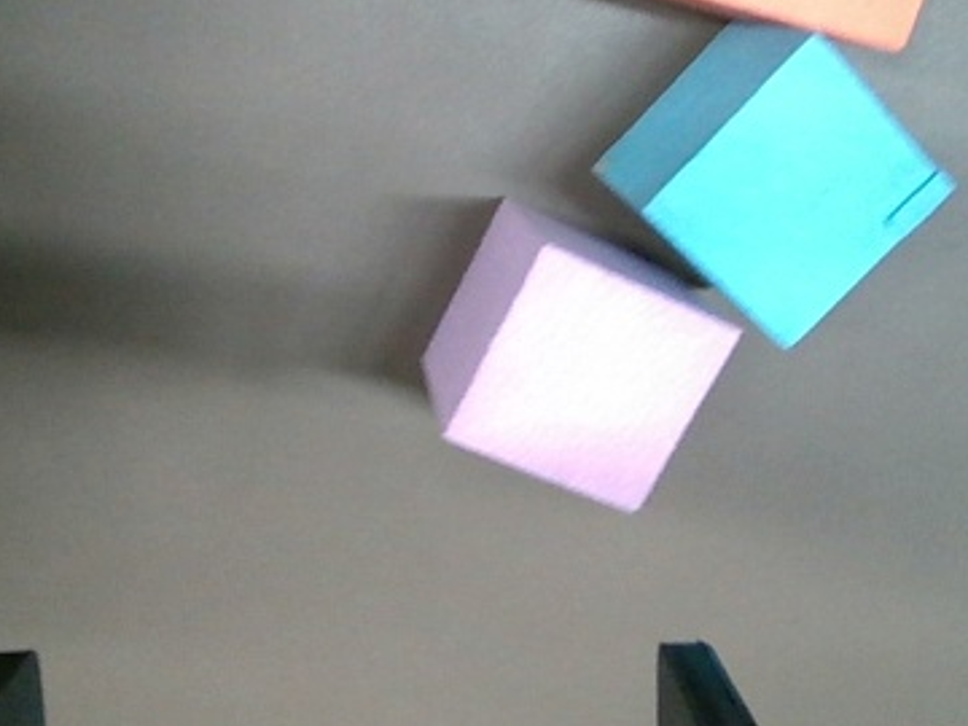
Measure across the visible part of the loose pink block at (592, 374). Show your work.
Actual size ≈ 7.9 cm
Opposite edges: (451, 304), (689, 423)
Size in the image = √((689 − 451)² + (423 − 304)²) = 266 px
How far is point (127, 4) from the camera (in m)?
0.298
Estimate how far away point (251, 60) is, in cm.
30.5
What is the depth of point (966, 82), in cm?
32.6
